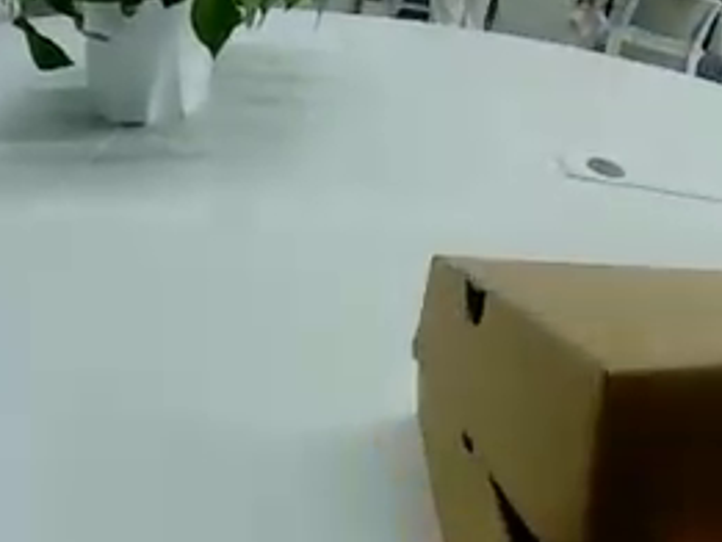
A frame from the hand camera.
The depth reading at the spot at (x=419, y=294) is thirty-six centimetres.
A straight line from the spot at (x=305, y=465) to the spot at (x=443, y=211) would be twenty-five centimetres long.
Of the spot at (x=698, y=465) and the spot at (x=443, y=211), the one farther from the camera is the spot at (x=443, y=211).
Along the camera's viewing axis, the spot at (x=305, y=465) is twenty-five centimetres out.
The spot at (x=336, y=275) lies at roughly thirty-seven centimetres from the camera.
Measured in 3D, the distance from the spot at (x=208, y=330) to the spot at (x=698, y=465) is twenty-nine centimetres.
